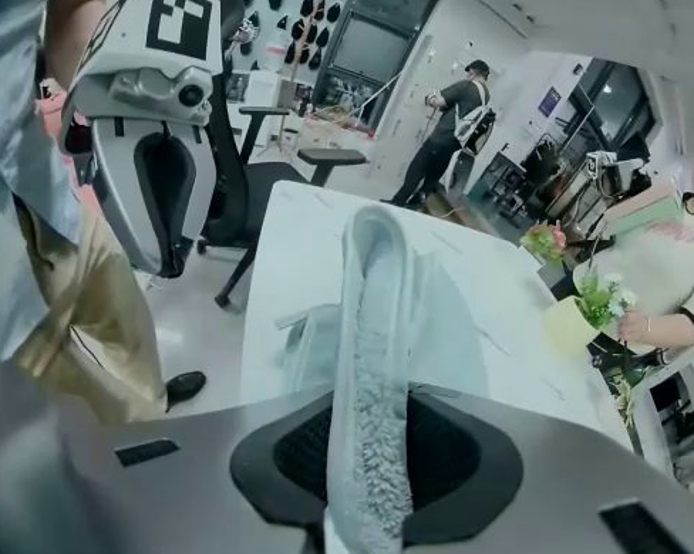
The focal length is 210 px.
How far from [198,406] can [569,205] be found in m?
6.582

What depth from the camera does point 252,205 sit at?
777mm

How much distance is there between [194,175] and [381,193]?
2.325m

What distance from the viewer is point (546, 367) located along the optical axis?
0.243 metres

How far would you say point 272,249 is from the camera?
0.248 meters

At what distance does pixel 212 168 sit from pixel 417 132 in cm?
264.6

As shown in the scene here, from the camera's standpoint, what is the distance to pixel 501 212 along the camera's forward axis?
2791mm

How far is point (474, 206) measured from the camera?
248.1 centimetres

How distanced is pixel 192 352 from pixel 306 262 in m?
0.903

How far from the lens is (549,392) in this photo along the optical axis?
0.209 metres

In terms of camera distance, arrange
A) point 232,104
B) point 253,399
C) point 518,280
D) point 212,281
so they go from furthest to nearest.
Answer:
point 232,104 > point 212,281 > point 518,280 > point 253,399

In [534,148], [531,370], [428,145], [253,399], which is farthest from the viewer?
[534,148]

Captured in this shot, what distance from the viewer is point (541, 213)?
328.0 cm

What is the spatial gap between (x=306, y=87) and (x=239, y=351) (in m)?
3.006

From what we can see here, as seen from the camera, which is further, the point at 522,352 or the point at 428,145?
the point at 428,145

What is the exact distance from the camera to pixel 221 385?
774mm

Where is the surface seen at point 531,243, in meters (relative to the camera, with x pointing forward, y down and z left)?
(0.363, -0.076, -0.398)

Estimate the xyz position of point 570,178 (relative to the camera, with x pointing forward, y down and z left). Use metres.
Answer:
(2.729, -2.086, -4.457)

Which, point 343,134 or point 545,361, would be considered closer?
point 545,361

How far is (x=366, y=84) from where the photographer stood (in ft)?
7.195

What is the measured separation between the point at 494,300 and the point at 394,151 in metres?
2.487

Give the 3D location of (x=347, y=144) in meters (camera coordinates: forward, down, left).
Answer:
(2.303, -1.558, 0.029)

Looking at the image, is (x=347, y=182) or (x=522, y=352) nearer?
(x=522, y=352)
